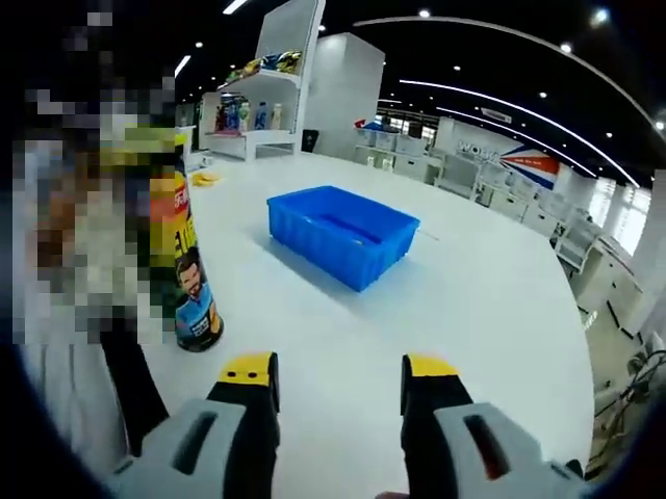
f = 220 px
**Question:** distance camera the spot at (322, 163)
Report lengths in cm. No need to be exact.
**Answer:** ~110 cm.

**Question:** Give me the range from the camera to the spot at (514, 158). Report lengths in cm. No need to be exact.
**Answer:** ~516 cm.

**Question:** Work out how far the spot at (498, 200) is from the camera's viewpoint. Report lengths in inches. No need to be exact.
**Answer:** ~71 in.

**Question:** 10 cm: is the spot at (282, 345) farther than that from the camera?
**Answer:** Yes.

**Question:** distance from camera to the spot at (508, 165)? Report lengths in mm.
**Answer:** ~5376 mm.

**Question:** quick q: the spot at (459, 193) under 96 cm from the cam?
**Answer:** No.

